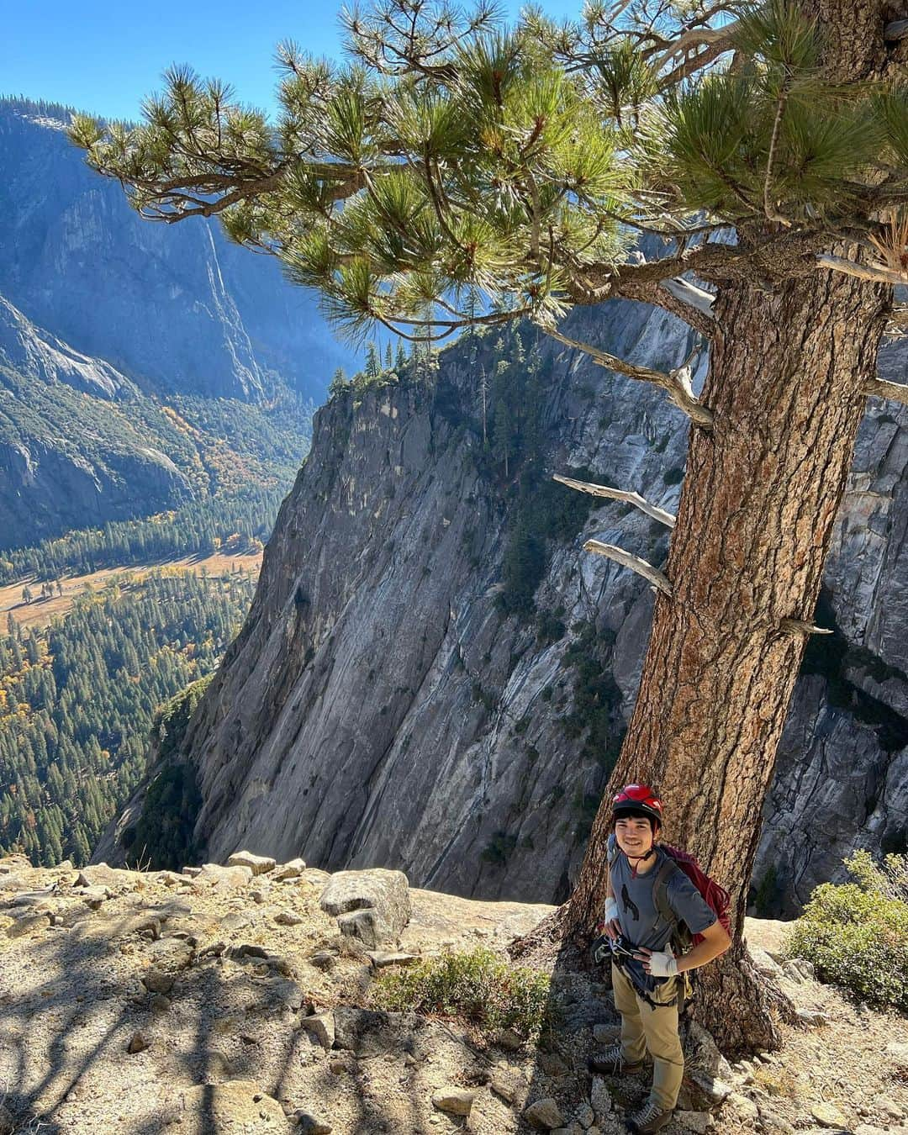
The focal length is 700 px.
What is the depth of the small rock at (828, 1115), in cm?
417.6
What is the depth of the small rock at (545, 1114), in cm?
373.8
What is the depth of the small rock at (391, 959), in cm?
497.7
